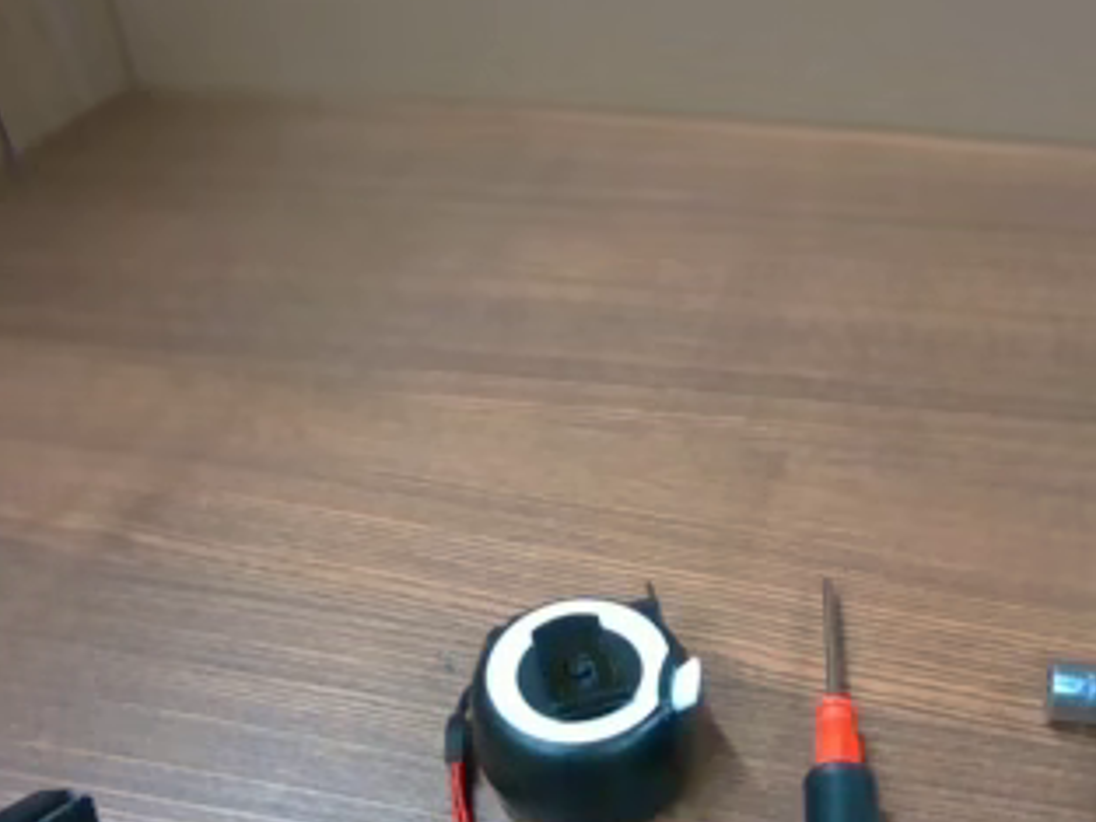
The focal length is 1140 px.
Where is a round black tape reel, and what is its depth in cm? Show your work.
Location: (590, 680)
Endpoints: (470, 717), (695, 717)
Size in pixels = 695 - 470 = 225 px
Actual size ≈ 5.2 cm
Distance = focal length · actual size / size in pixels = 1140 · 5.2 / 225 = 26.3 cm
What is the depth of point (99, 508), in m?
0.381
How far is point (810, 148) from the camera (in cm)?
58.5
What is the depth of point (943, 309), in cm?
45.9
